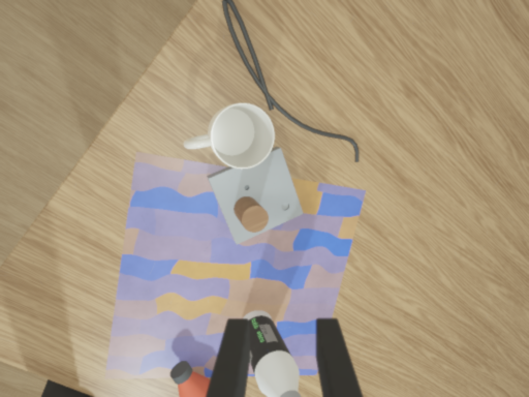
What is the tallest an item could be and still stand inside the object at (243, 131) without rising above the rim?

68 mm

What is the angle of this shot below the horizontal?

68 deg

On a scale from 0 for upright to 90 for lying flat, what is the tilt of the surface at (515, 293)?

90 deg

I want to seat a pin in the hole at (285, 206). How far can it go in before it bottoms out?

4 mm

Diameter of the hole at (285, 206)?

12 mm

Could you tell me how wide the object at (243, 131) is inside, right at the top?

74 mm

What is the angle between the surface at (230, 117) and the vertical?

90 deg

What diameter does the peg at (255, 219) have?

35 mm

